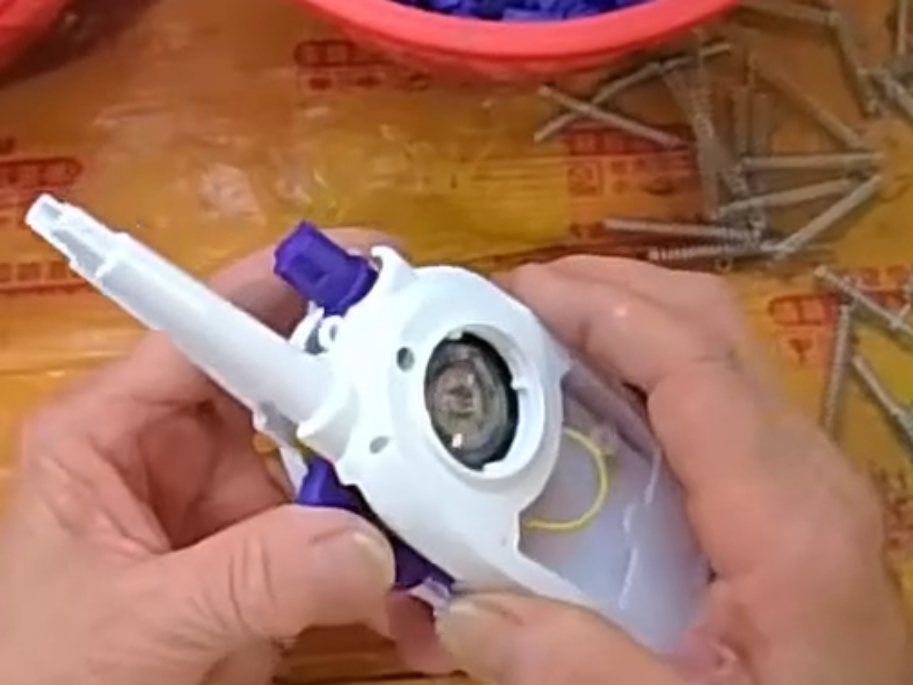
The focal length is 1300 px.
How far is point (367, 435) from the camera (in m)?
0.244
